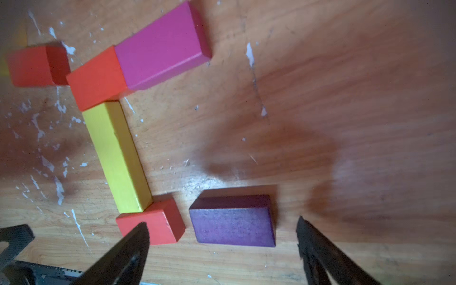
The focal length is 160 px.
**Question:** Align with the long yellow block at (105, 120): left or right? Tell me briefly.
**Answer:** Left, that's it.

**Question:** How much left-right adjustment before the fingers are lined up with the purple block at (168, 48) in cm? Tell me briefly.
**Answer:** Probably 3.4 centimeters to the left.

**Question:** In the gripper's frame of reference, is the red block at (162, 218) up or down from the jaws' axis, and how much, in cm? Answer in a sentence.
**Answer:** Go 2.3 centimeters down.

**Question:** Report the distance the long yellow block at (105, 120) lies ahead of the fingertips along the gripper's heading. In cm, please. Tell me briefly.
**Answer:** About 5.7 centimeters along the axis.

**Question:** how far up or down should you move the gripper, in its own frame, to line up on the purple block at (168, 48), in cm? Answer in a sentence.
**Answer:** The gripper should go 9.1 centimeters up.

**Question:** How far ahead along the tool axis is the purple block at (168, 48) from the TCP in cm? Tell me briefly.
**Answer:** Estimated 4.7 centimeters.

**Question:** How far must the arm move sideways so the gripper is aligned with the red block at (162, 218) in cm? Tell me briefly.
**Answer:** 5.0 centimeters to the left or so.

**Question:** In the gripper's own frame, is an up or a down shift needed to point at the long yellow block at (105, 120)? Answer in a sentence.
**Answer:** It's up in the gripper's frame.

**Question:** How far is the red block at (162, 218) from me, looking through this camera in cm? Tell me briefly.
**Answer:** Looks like 12.9 centimeters.

